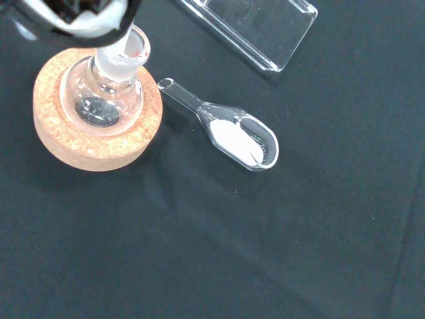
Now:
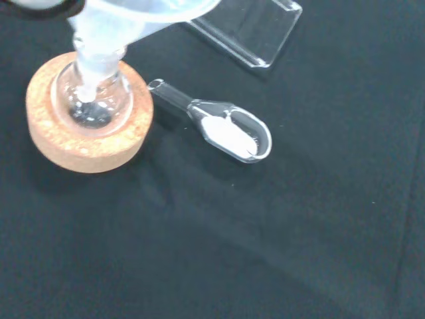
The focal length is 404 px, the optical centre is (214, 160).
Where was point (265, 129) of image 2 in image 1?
[274, 138]
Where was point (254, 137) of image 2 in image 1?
[261, 144]
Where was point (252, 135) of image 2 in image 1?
[259, 143]
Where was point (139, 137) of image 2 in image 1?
[147, 140]
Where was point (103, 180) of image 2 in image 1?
[106, 180]
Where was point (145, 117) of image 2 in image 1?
[154, 119]
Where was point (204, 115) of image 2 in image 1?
[213, 119]
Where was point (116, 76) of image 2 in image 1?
[132, 79]
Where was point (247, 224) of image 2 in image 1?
[248, 234]
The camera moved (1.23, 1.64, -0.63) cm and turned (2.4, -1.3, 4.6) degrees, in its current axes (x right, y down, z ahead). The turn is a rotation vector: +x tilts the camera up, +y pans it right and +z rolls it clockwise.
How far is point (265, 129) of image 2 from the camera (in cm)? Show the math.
Same point in image 1: (274, 138)
Lens distortion: small
Without the rotation = (274, 138) rotated by (-2.4, 1.3, -4.6) degrees = (282, 150)
Shift in y = 150 − 129 = 21 px
Pixels from centre = 150 − 160 = -10 px
Depth = (focal length × move down − pixels from centre × move ahead) / shift = (404 × 1.64 − (-10) × (-0.63)) / 21 = (662.56 − 6.3) / 21 = 656.26 / 21 = 31.3 cm
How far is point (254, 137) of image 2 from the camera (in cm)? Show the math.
Same point in image 1: (261, 144)
Lens distortion: small
Without the rotation = (261, 144) rotated by (-2.4, 1.3, -4.6) degrees = (269, 157)
Shift in y = 157 − 137 = 20 px
Pixels from centre = 157 − 160 = -3 px
Depth = (focal length × move down − pixels from centre × move ahead) / shift = (404 × 1.64 − (-3) × (-0.63)) / 20 = (662.56 − 1.89) / 20 = 660.67 / 20 = 33.0 cm
